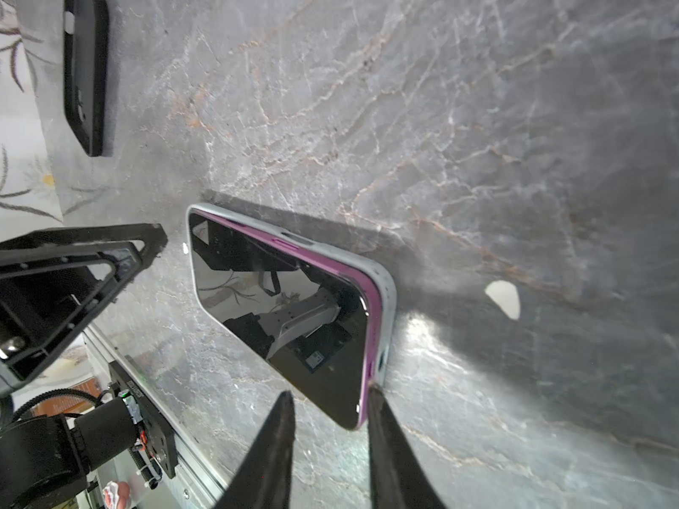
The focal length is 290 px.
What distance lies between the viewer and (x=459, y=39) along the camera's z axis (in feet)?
0.283

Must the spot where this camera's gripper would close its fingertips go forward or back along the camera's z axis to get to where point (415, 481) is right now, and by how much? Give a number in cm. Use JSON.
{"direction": "back", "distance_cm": 3.3}

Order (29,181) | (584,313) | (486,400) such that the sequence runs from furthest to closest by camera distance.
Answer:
(29,181), (486,400), (584,313)

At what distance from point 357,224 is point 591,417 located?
0.094m

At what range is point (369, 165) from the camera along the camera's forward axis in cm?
11.4

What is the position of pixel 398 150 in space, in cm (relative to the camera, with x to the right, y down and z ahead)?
(2.2, -3.6, 10.6)

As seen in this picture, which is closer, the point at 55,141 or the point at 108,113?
the point at 108,113

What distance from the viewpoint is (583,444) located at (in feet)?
0.304

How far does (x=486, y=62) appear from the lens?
0.084m

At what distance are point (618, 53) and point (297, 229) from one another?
0.121 metres

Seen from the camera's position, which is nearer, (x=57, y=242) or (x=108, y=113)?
(x=57, y=242)

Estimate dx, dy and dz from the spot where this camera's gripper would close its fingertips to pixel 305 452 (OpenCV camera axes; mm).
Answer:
(-17, 69, 89)

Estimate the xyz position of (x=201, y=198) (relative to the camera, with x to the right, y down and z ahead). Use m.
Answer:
(-0.096, -0.037, 0.195)

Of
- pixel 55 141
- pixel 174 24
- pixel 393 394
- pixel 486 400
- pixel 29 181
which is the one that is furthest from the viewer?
pixel 29 181

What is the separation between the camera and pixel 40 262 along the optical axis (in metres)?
0.145

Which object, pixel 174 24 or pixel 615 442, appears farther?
pixel 174 24

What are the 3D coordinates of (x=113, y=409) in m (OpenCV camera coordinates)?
(-0.293, 0.187, 0.367)

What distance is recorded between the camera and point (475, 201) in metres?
0.095

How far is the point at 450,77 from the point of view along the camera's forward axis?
9.0 cm

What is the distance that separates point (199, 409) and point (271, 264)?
0.736ft

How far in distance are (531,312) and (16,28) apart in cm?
76.5

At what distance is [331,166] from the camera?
0.409ft

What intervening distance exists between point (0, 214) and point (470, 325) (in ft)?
2.376

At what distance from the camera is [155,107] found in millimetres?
208

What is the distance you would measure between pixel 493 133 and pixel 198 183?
179mm

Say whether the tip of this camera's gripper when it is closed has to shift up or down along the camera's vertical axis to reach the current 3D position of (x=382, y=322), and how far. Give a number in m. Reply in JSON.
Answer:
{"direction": "up", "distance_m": 0.022}

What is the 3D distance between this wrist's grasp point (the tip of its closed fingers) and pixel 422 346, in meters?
0.046
